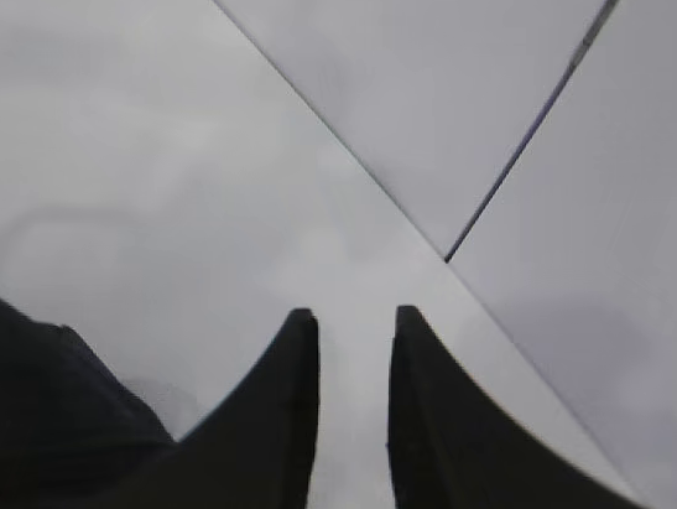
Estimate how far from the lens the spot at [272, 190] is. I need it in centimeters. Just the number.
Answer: 42.5
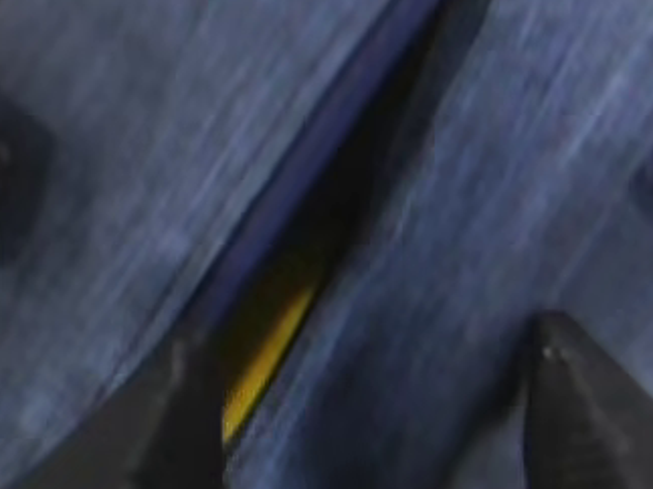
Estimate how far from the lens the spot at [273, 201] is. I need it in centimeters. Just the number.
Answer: 12.0
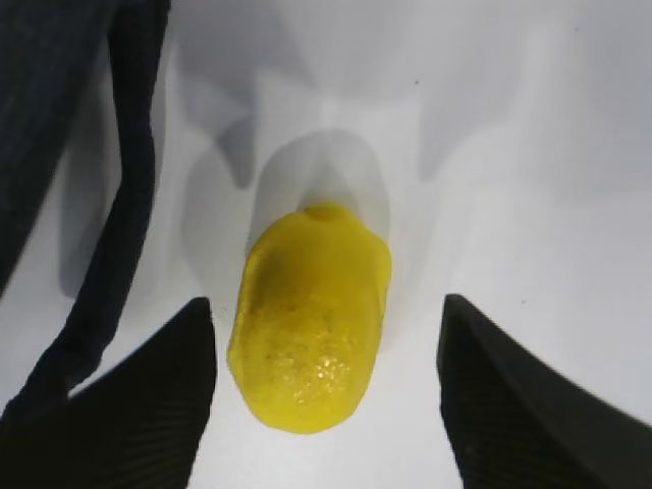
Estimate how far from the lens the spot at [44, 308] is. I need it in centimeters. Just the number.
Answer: 17.5
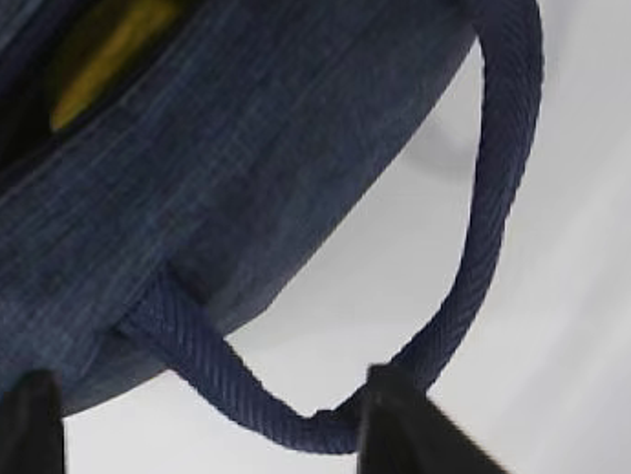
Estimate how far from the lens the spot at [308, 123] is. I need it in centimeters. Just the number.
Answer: 20.2
